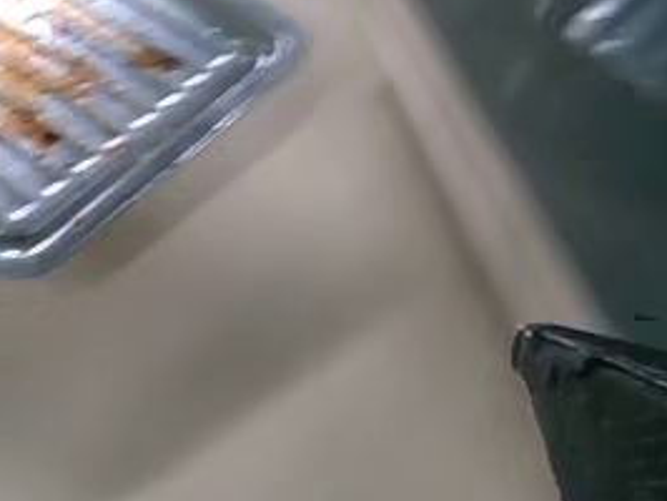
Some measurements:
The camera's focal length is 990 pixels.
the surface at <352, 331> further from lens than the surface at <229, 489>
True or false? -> true
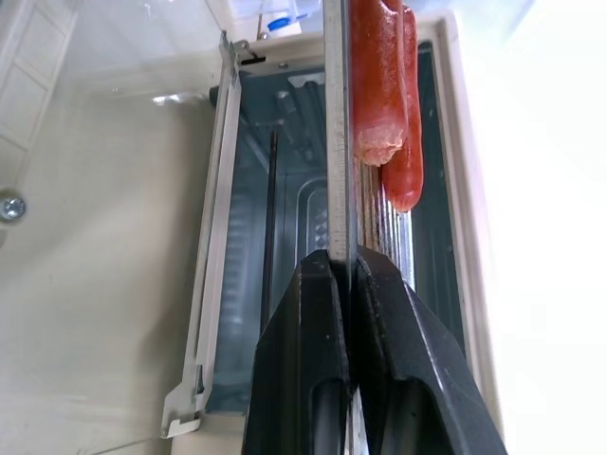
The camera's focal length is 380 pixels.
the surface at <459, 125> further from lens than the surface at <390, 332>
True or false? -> true
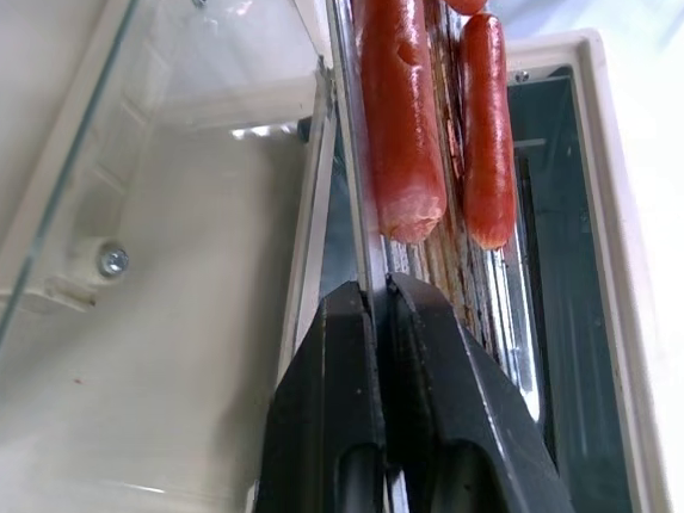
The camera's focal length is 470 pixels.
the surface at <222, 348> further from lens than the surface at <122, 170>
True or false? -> true
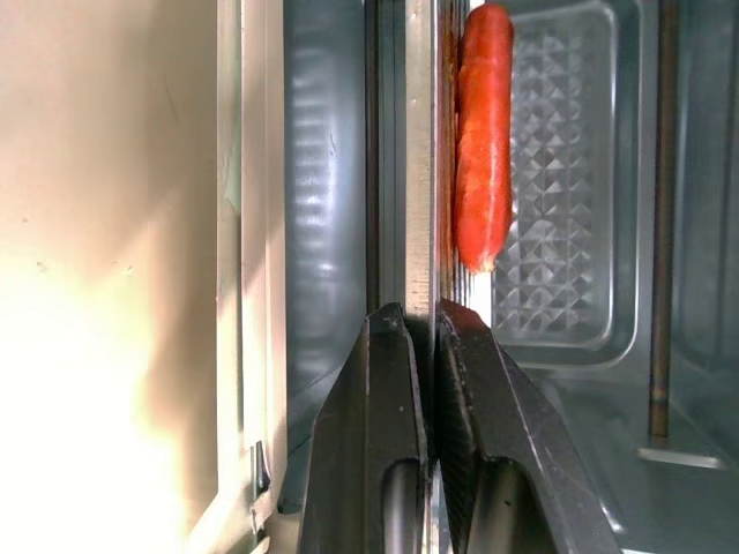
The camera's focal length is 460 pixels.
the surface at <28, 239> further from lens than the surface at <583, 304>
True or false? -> false
